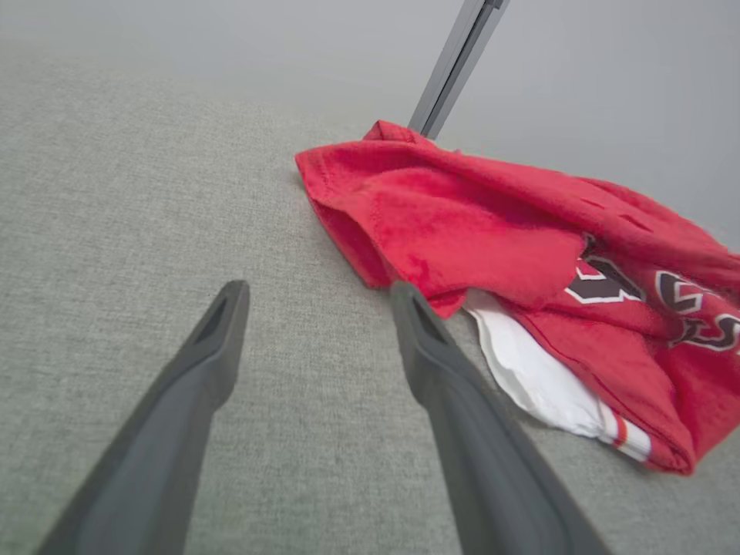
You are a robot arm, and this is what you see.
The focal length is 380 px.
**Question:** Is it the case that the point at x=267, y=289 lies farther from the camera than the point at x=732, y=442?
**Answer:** no

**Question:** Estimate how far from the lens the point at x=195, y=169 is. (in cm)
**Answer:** around 21 cm

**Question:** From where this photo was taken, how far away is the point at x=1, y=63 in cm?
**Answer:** around 23 cm

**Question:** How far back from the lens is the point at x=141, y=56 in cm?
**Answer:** around 53 cm

